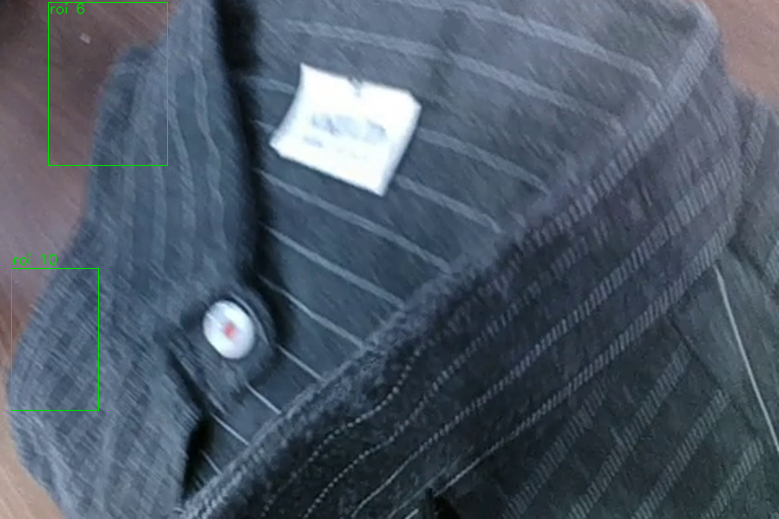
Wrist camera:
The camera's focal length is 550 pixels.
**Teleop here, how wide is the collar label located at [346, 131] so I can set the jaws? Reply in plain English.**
Best guess: 0.022 m.

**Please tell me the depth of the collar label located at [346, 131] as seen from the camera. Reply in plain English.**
0.123 m or so.

